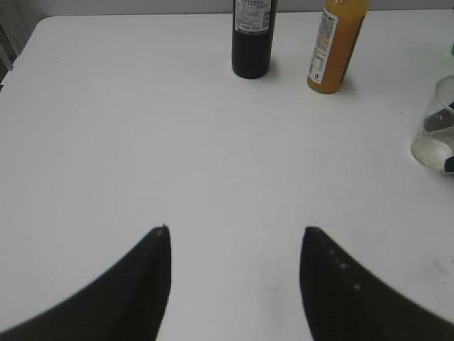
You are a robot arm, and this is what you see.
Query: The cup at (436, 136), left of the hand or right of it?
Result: Right
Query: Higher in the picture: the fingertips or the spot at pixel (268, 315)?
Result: The fingertips
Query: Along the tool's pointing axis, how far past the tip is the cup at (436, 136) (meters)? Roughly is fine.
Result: Approx. 0.27 meters
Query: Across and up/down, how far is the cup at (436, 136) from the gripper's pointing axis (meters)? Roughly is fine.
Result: Right by 0.22 meters / down by 0.04 meters
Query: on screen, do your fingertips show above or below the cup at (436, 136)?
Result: Below
